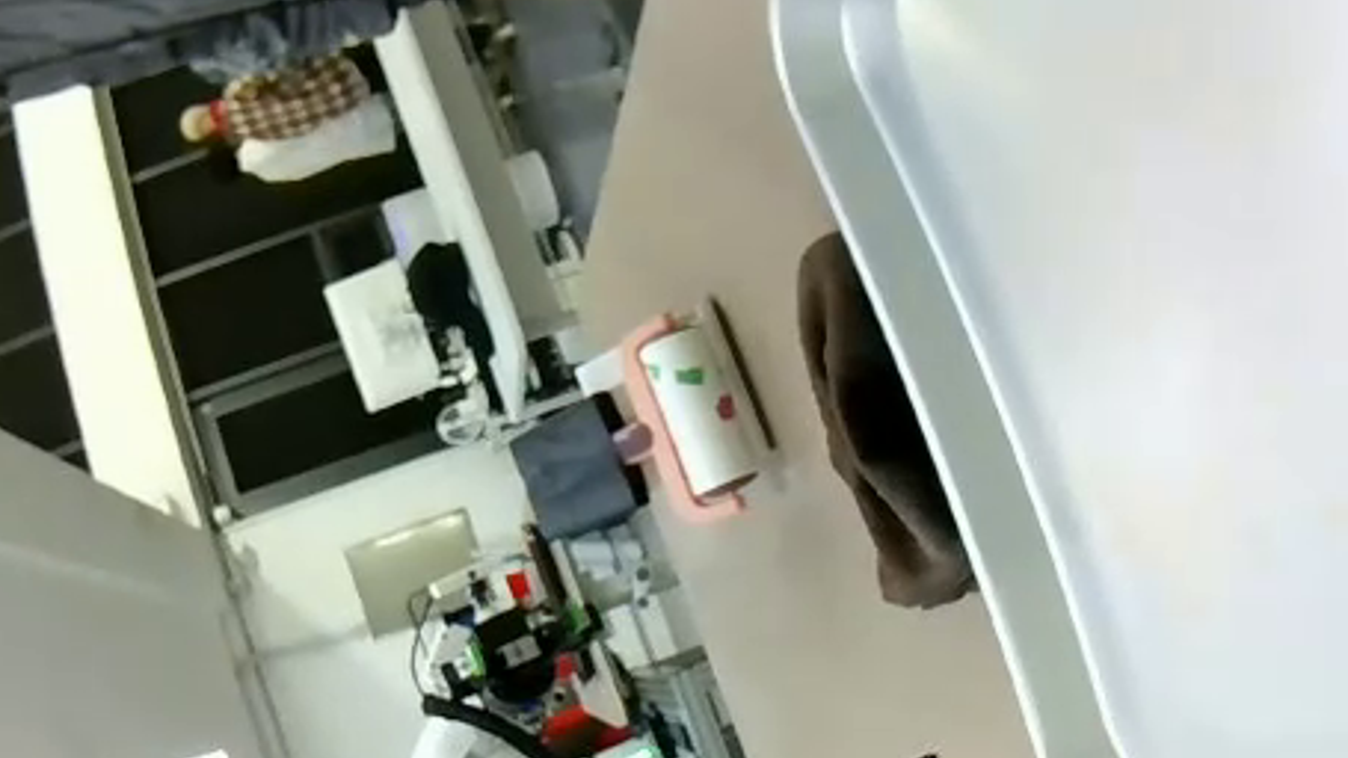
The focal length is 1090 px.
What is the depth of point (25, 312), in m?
5.498
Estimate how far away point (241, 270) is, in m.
6.104
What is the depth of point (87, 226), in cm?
568.9
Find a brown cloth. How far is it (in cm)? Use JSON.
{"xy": [878, 448], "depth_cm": 43.2}
